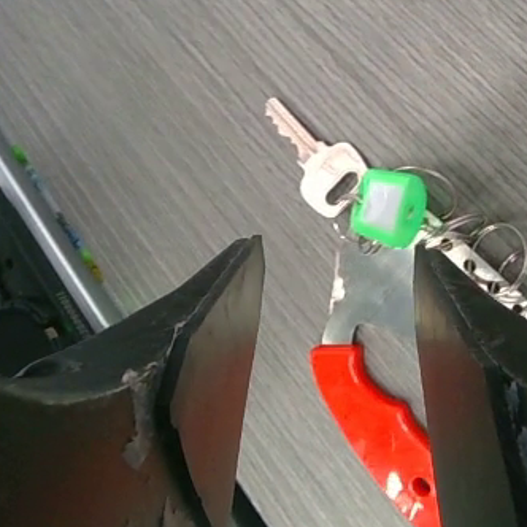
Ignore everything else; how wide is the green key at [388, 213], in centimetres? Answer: 2.1 centimetres
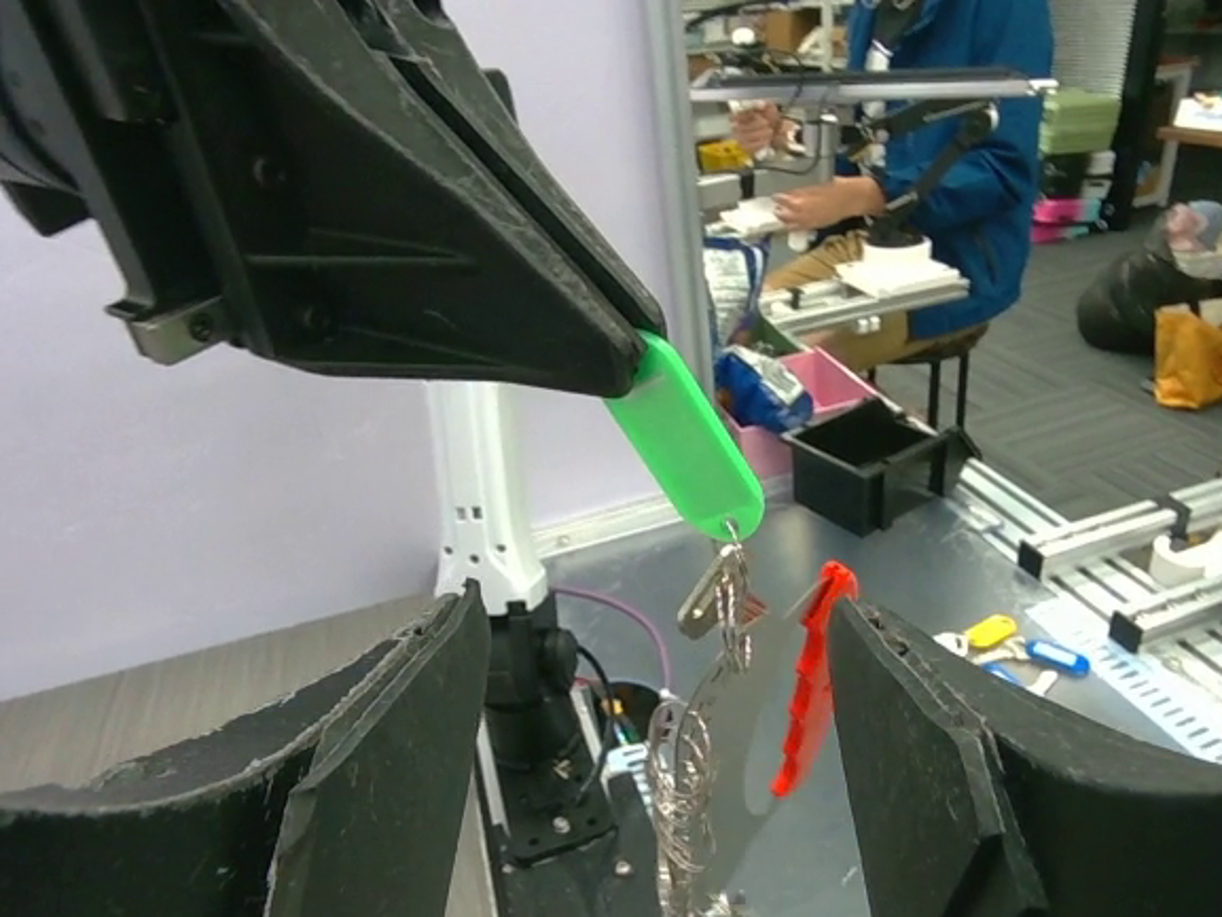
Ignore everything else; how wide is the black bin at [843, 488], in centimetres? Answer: 17.7 centimetres
